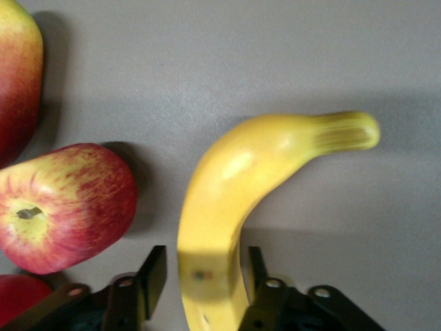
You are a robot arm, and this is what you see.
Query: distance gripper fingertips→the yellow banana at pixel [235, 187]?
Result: Looks like 0.067 meters.
